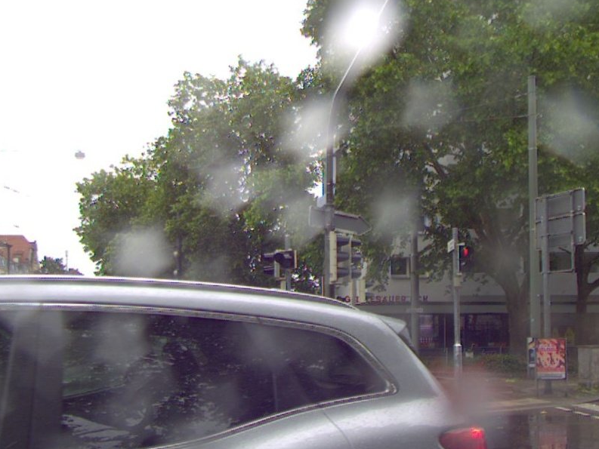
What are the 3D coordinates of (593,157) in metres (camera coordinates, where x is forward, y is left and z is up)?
(25.87, -9.86, 2.13)

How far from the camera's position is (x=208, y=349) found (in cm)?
231

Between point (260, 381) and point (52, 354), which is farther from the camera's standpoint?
point (260, 381)

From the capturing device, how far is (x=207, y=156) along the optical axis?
54.8 m

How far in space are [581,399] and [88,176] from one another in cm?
6032

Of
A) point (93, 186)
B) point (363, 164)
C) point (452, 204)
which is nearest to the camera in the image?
point (363, 164)

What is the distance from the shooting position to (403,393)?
259 cm

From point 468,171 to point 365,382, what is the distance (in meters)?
28.3

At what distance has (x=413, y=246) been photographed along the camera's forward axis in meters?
41.7

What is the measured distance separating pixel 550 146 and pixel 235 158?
33.6 m

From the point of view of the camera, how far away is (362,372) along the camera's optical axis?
101 inches

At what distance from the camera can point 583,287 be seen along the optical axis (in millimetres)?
43959

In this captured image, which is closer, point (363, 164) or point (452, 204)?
point (363, 164)

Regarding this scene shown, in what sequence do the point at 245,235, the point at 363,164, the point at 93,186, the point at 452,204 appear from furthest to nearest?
1. the point at 93,186
2. the point at 245,235
3. the point at 452,204
4. the point at 363,164

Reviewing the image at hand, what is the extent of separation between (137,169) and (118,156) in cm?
214

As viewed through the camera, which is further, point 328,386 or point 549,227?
point 549,227

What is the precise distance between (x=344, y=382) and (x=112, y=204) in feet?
233

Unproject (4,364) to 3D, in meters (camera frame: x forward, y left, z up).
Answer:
(1.88, 0.77, -0.35)

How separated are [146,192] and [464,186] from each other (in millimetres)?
40891

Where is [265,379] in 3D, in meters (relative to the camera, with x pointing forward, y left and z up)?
(2.34, 0.11, -0.48)

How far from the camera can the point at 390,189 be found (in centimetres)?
3052

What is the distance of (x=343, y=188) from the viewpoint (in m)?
33.2

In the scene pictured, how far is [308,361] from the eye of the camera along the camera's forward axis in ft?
8.10
